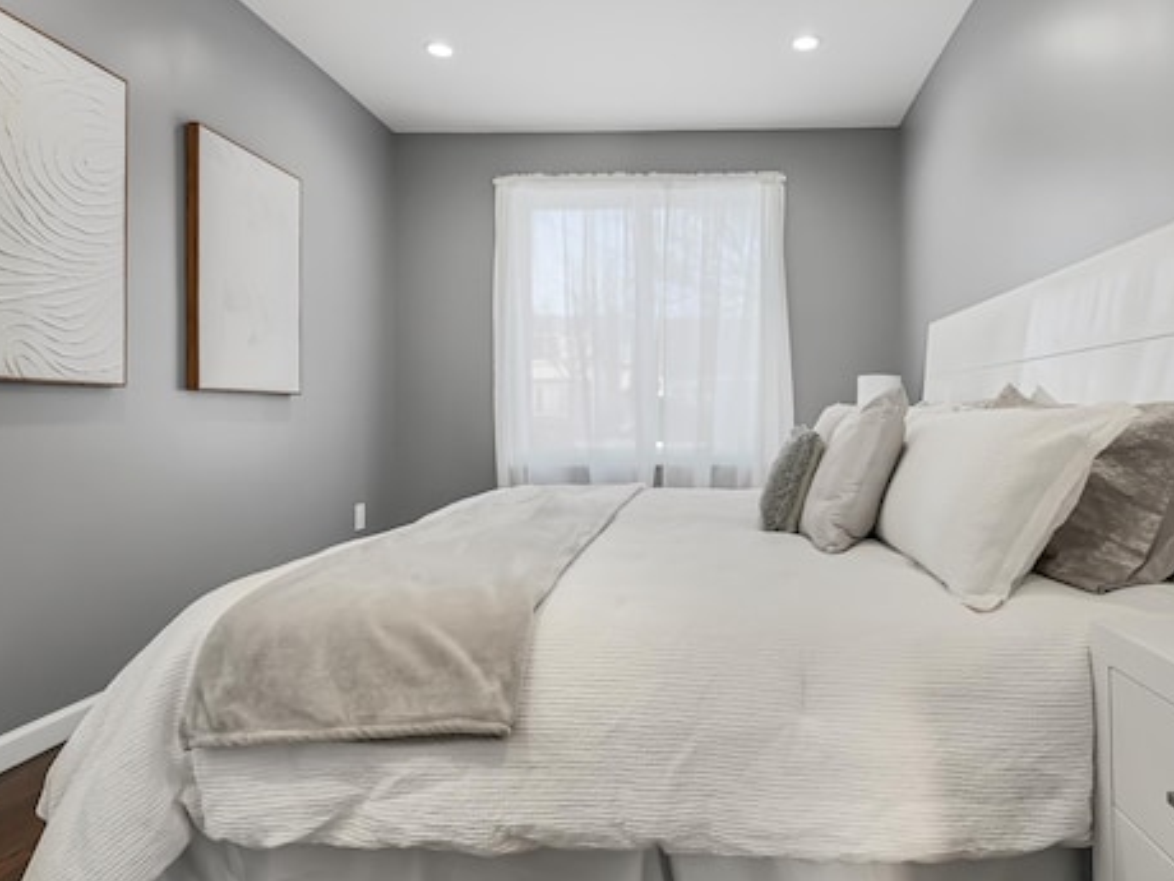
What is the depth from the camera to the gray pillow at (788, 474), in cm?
217.4
